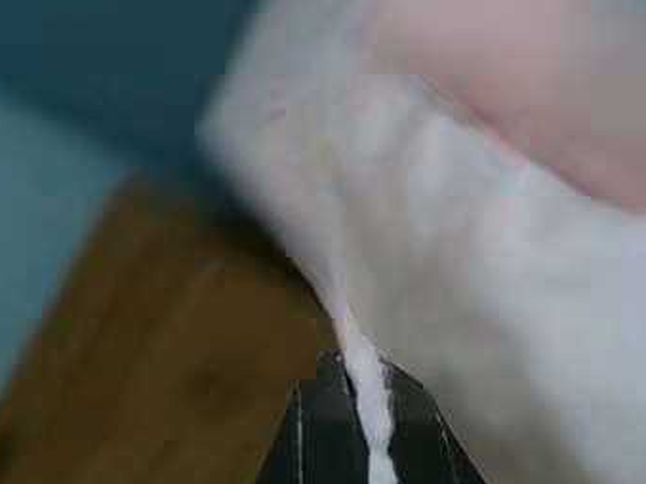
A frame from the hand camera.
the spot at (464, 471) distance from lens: 76 millimeters.
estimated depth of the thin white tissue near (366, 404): 85 millimeters.
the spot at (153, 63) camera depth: 864 millimeters.
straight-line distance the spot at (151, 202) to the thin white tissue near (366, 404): 782 millimeters.
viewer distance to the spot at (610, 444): 92 millimeters.
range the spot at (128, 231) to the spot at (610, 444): 777 millimeters.
